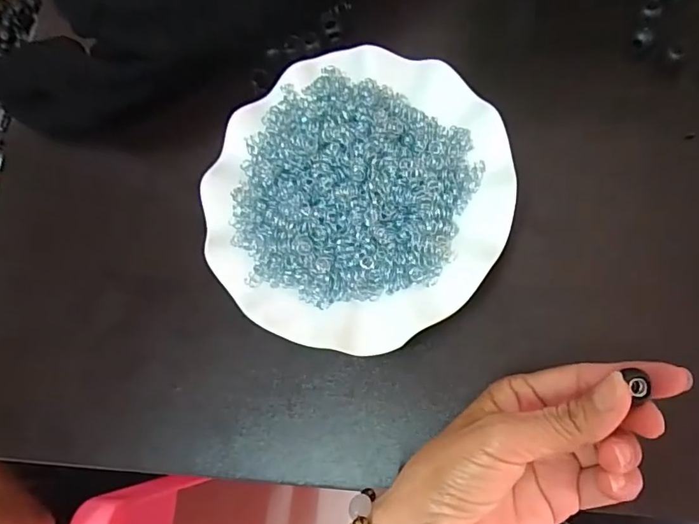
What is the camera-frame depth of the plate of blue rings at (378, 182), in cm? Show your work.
Edges: (200, 200), (516, 200)
Actual size across the line of sight ≈ 19.0 cm
Apparent size = 516 - 200 = 316 px
Focal length ≈ 490 px
Depth = focal length × actual size / apparent size = 490 × 19.0 / 316 = 29.5 cm
